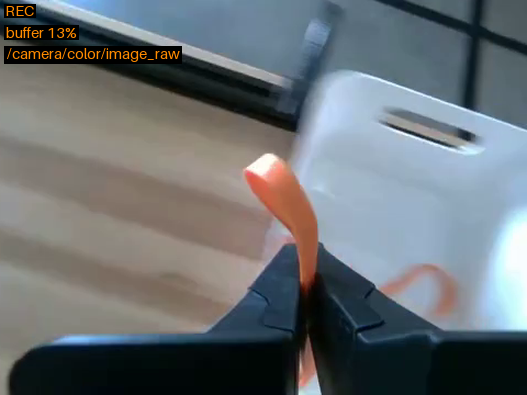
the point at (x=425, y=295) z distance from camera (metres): 0.223
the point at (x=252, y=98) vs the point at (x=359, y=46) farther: point at (x=359, y=46)
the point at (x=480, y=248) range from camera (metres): 0.223
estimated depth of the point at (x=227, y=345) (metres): 0.034
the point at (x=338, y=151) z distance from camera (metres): 0.238
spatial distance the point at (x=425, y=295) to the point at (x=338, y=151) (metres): 0.108
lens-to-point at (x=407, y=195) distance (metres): 0.244
